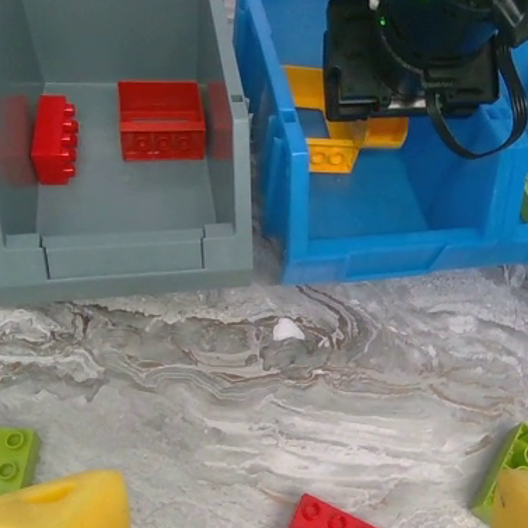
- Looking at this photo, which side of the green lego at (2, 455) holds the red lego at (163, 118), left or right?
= right
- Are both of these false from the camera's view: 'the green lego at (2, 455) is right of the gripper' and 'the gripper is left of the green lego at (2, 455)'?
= yes
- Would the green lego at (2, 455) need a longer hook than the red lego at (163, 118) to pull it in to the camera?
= no
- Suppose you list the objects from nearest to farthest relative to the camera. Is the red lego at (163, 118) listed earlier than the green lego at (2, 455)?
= no
